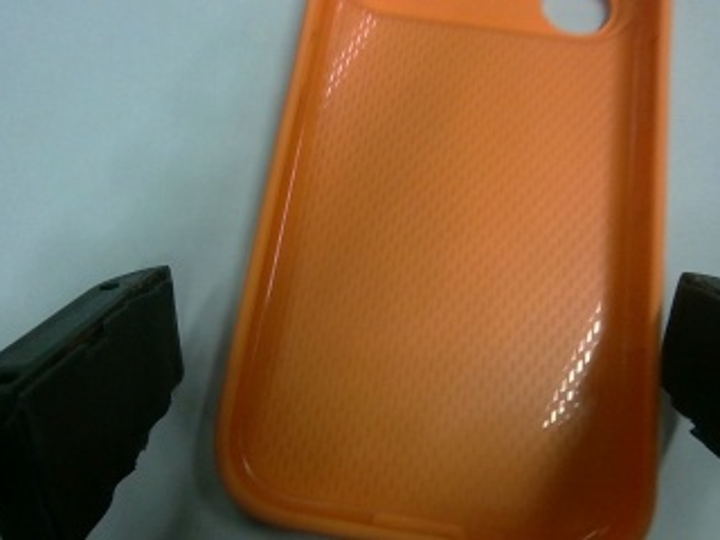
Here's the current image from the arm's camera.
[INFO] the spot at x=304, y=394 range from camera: 0.093 m
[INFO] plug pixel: No plug in this image
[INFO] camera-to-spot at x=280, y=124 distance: 0.109 m
